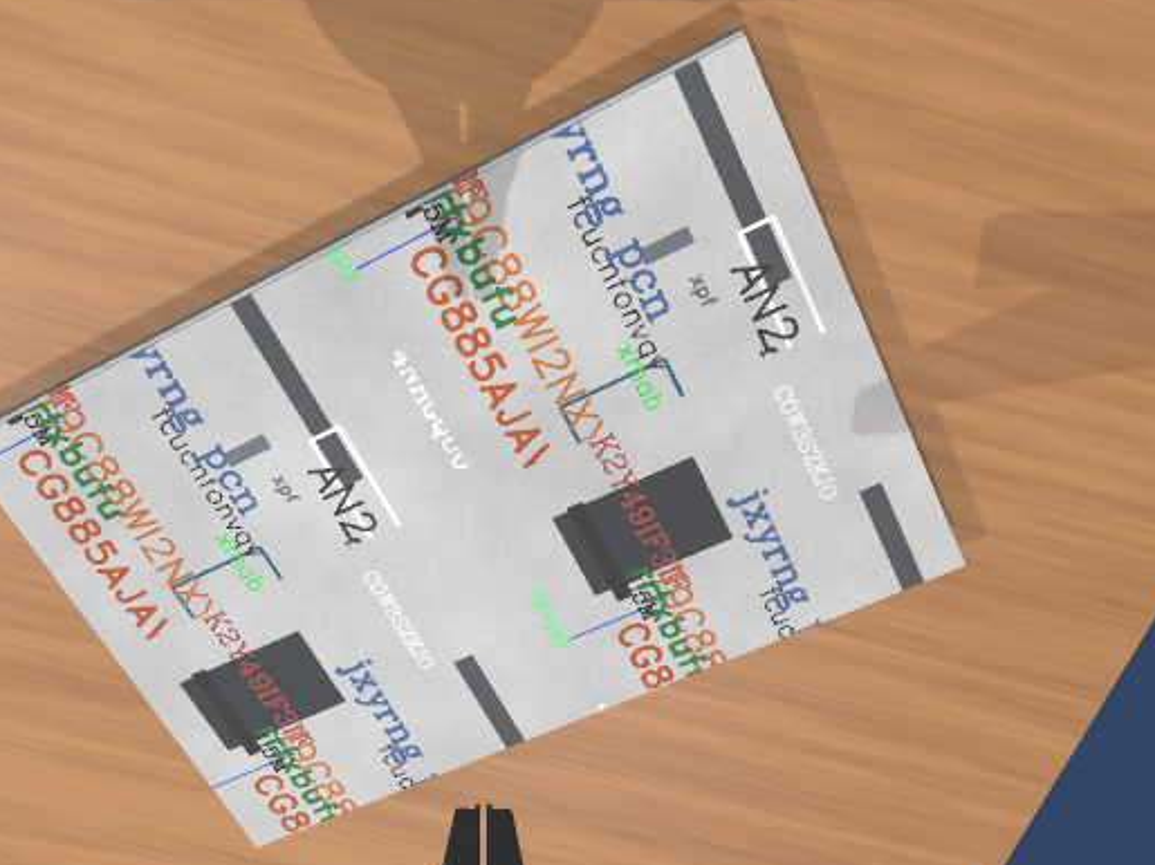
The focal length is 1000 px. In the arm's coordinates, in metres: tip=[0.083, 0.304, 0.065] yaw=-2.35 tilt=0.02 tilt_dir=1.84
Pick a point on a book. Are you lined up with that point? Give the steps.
Book: pixel (485, 458)
Spot straight below the gripper: (489, 522)
Offset right in the image ≈ -0.001 m
Offset up in the image ≈ 0.016 m
Image right, in the arm's axes = (cos(yaw), sin(yaw)) = (cos(-2.35), sin(-2.35)) = (-0.703, -0.711)
Image up, in the arm's axes = (-sin(yaw), cos(yaw)) = (0.711, -0.703)
Move = offset right * image right + offset up * image up = -0.001 * (-0.703, -0.711) + 0.016 * (0.711, -0.703) = (0.012, -0.011) m
Goal = tip + move = (0.083, 0.304) + (0.012, -0.011) = (0.095, 0.293) m
Distance to move = sqrt(0.012^2 + (-0.011)^2) = 0.016 m
Lined up (within 0.02 m)? 0.016 < 0.02, so yes
